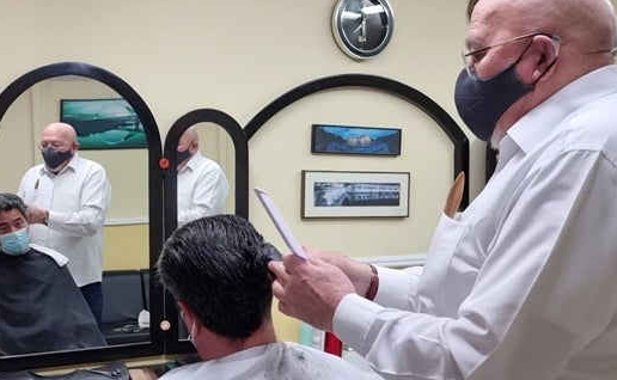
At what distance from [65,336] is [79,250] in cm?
29

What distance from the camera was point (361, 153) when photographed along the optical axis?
272 centimetres

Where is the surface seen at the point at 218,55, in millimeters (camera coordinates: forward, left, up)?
(2479, 320, 477)

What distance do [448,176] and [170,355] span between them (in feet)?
4.33

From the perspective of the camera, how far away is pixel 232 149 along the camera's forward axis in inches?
98.3

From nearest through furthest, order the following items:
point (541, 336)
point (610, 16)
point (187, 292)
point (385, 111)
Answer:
1. point (541, 336)
2. point (610, 16)
3. point (187, 292)
4. point (385, 111)

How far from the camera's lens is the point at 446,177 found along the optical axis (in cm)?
290

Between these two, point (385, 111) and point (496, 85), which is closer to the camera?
point (496, 85)

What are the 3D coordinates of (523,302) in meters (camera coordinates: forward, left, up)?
(0.90, -0.28, -0.15)

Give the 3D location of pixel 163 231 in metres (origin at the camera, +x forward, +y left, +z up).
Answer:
(2.44, 0.51, -0.14)

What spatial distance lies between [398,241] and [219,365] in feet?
5.00

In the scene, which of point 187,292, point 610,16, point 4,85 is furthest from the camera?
point 4,85

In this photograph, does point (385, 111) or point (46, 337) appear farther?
point (385, 111)

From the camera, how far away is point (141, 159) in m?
2.41

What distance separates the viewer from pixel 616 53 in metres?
1.10

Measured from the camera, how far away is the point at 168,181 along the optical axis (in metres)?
2.43

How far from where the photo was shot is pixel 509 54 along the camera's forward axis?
1125 millimetres

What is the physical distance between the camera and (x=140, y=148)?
2408mm

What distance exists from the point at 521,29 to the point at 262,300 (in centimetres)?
70

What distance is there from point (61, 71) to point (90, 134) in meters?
0.22

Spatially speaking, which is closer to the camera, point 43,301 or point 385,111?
point 43,301

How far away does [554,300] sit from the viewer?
2.96ft

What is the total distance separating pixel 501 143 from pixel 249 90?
148cm
